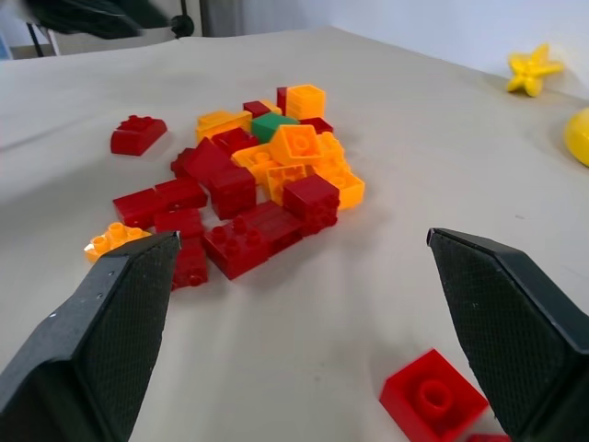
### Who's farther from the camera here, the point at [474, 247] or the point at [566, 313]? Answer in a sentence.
Comparing the point at [474, 247] with the point at [566, 313], the object at greater depth is the point at [474, 247].

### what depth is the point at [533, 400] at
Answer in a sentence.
Measured from the camera, the point at [533, 400] is 64 millimeters away.

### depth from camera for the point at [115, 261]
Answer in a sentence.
In this image, the depth of the point at [115, 261] is roughly 74 millimeters.

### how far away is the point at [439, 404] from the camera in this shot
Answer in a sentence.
Measured from the camera, the point at [439, 404] is 150 millimeters away.

